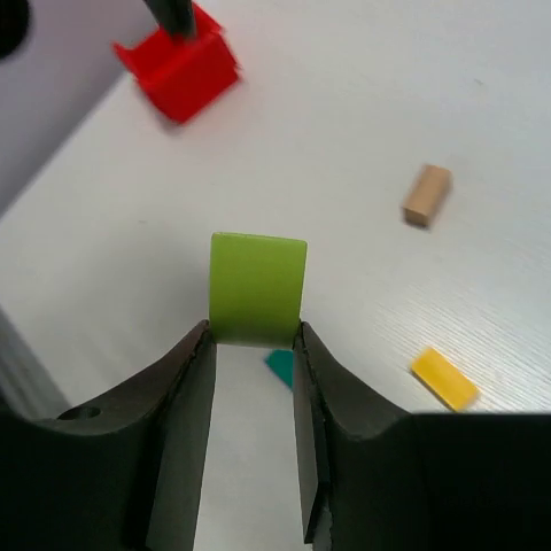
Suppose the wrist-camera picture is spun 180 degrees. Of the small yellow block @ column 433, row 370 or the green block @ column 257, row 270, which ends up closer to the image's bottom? The green block.
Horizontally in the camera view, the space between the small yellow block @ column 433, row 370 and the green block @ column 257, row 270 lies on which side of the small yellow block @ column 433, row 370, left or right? Left.
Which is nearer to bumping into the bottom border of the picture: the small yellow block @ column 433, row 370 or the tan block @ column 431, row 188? The small yellow block.
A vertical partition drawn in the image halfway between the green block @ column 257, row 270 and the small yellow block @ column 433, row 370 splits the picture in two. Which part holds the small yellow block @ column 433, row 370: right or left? Right.
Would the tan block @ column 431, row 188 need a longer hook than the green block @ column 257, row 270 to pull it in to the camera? Yes.
